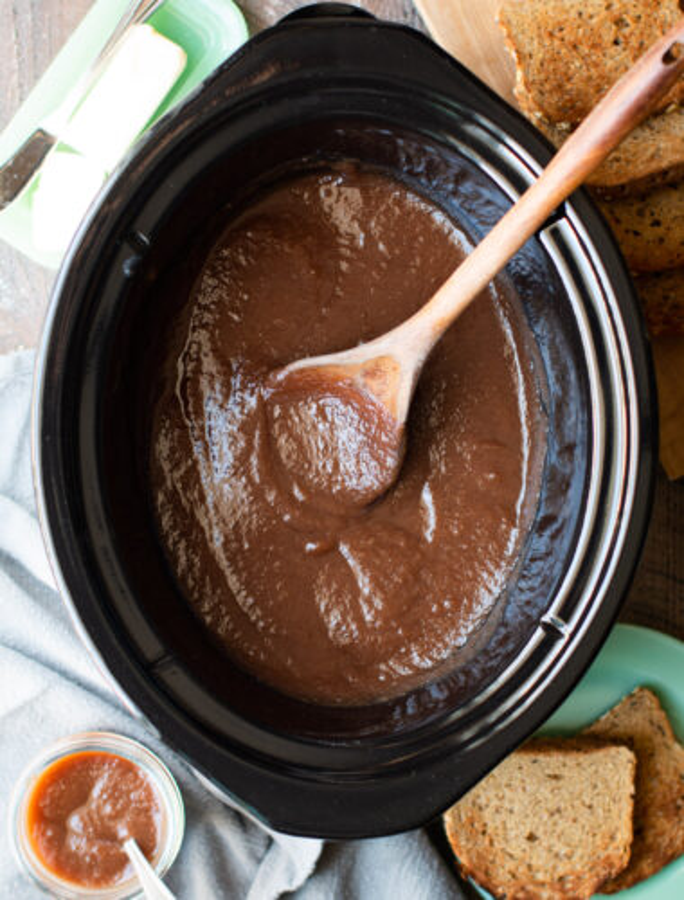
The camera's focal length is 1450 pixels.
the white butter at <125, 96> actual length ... 7.2 cm.
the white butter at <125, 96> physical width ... 3.2 cm.
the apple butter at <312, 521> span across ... 17.4 cm.
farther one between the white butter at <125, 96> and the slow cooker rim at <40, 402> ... The white butter.
